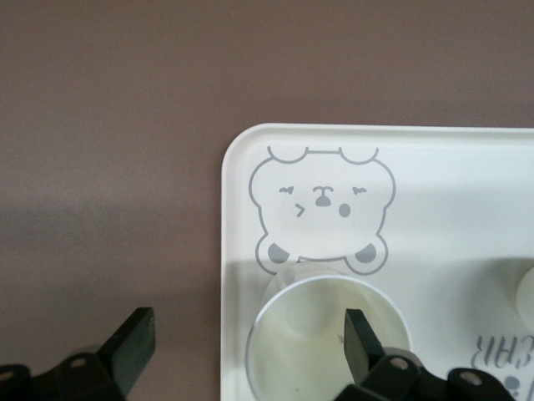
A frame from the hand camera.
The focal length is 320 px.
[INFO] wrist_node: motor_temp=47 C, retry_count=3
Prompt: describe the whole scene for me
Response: A white tray with grey line art sits on a plain brown surface, with a pale cup standing on it. Two black gripper fingers reach in from the bottom, one of them overlapping the cup. Part of another white object shows at the right edge.

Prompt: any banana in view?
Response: No, no banana.

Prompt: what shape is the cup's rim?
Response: The rim is round.

Prompt: Q: in the tool frame, how should the end effector translate to align with the bear drawing located at <321, 207> in inches?
Response: 1.8 right / 2.1 up

Prompt: Tell me the distance from the viewpoint to the bear drawing located at <321, 207>. Give it in inches.
Response: 8.9

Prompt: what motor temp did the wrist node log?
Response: 47 C

